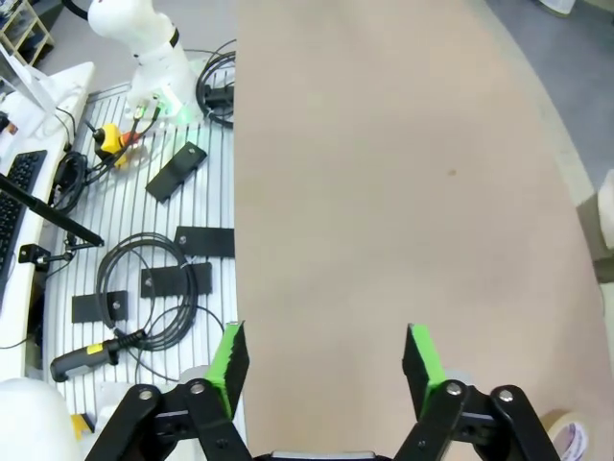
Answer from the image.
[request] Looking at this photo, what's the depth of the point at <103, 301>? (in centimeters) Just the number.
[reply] 61.6
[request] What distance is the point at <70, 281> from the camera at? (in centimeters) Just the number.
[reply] 66.0
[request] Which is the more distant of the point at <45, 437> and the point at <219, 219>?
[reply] point at <219, 219>
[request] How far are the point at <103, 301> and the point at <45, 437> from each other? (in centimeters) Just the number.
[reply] 43.6
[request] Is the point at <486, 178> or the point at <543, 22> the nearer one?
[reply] point at <486, 178>
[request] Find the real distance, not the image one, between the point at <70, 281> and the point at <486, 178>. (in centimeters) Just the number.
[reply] 87.1
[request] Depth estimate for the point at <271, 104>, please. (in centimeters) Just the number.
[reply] 60.3
